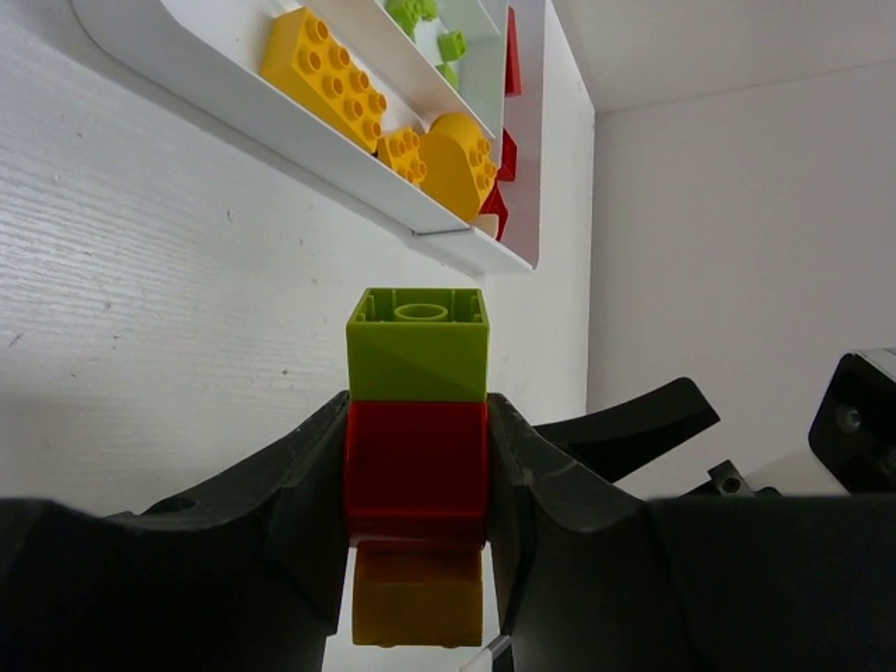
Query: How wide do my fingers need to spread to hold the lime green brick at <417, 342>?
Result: That'd be about 31mm.
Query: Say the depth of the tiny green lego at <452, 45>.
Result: Depth: 375mm.
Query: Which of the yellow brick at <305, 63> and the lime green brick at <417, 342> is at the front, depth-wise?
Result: Pretty sure it's the lime green brick.
